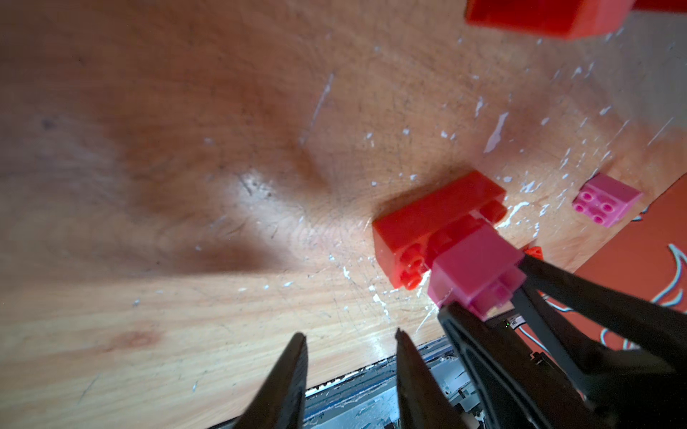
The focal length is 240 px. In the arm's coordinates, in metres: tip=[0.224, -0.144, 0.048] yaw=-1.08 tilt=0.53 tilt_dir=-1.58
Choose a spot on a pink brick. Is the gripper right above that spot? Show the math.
Pink brick: pixel (607, 198)
Going straight down, the gripper lands at: (316, 276)
Error right in the image ≈ 0.252 m
Error up in the image ≈ -0.029 m, after correcting for the viewing angle (in raw pixels, the point is above the landing spot)
Image right, in the arm's axes = (cos(yaw), sin(yaw)) = (cos(-1.08), sin(-1.08)) = (0.471, -0.882)
Image up, in the arm's axes = (-sin(yaw), cos(yaw)) = (0.882, 0.471)
Move = error right × image right + error up × image up = 0.252 × (0.471, -0.882) + (-0.029) × (0.882, 0.471) = (0.093, -0.236) m
Goal = tip + move = (0.224, -0.144) + (0.093, -0.236) = (0.317, -0.380) m
Length of the move = √(0.093² + (-0.236)²) = 0.254 m
Lined up (within 0.02 m)? 0.254 ≥ 0.02, so no
